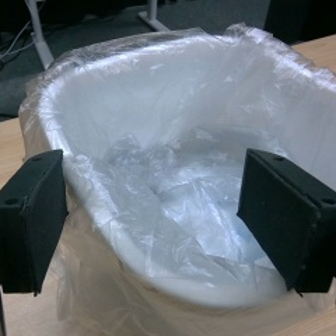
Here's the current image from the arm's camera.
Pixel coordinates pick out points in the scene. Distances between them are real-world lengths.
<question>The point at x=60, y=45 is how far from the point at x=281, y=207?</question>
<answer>2.00 m</answer>
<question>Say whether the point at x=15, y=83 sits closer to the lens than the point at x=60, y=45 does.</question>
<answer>Yes</answer>
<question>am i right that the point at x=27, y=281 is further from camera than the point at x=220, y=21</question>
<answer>No</answer>
